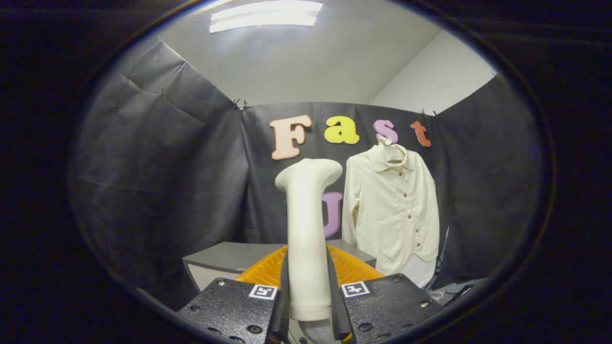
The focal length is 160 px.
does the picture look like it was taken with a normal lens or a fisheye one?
it looks like a fisheye lens, with a curved view and dark edges around it.
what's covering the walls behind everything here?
the walls are covered with black sheeting or fabric.
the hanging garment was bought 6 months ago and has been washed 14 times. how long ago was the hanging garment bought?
it was bought 6 months ago.
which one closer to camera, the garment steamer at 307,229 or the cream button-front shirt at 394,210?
The garment steamer
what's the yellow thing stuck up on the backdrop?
it's a yellow letter a.
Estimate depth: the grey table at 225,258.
35.6 cm
